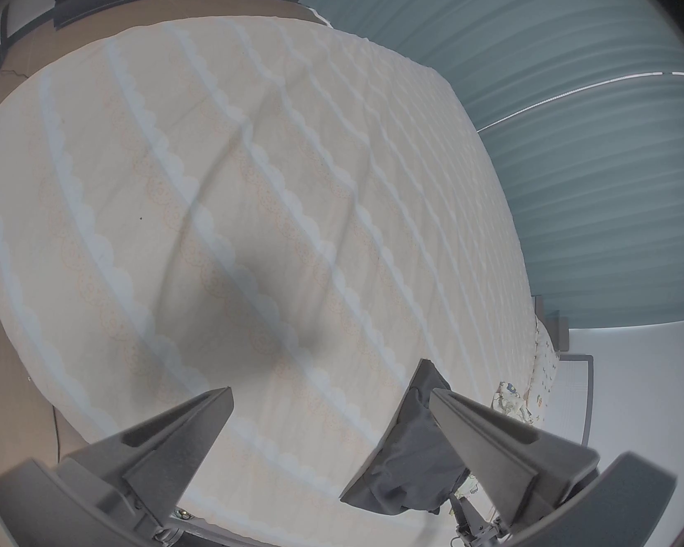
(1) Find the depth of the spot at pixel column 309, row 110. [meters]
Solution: 0.219 meters
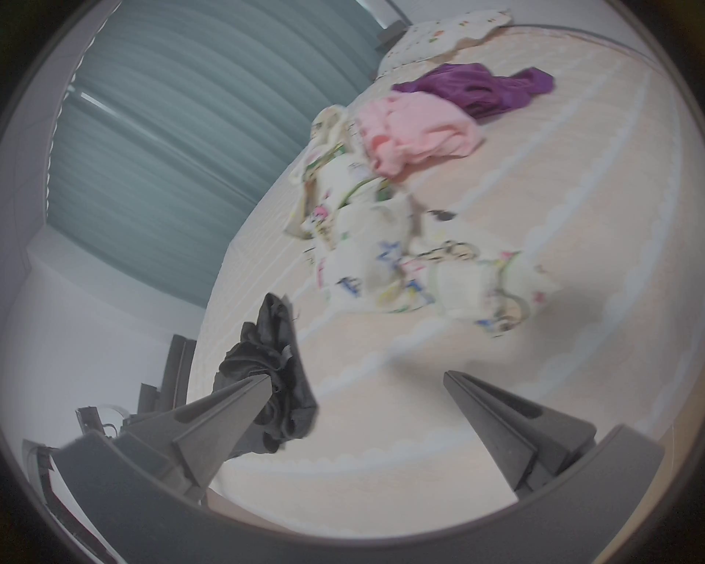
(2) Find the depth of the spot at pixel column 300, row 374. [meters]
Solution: 0.210 meters
